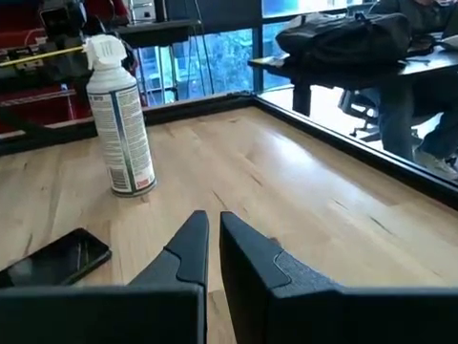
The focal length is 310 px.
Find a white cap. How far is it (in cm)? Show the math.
Location: (104, 47)
Edge pixels: (87, 55), (124, 47)
Span in the image = √((124 − 87)² + (55 − 47)²) = 38 px
Real span ≈ 4.9 cm
Depth = focal length × real span / span in the image = 310 × 4.9 / 38 = 40.0 cm
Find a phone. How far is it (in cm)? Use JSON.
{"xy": [63, 262], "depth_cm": 32.4}
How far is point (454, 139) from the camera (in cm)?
177.8
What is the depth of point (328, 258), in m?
0.294
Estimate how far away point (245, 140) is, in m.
0.578
